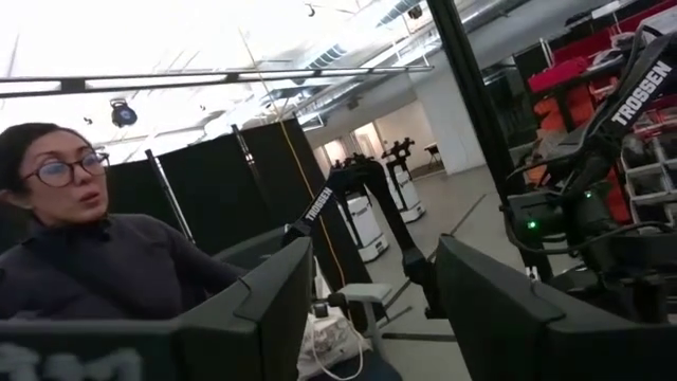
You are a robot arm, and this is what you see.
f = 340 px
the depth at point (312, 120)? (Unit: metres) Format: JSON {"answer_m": 5.245}
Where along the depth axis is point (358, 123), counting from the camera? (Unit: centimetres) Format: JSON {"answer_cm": 530.9}
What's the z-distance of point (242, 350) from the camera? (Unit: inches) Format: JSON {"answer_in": 2.0}
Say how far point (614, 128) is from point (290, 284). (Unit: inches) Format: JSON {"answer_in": 21.4}
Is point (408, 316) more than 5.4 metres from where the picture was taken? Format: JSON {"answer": false}
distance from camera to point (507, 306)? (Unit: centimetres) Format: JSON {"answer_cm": 6.7}
